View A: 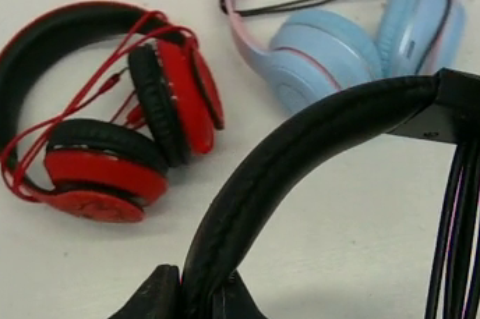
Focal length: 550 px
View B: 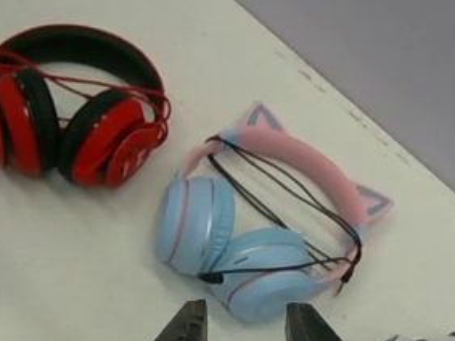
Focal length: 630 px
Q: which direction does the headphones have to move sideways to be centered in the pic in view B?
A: right
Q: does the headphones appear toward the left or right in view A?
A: left
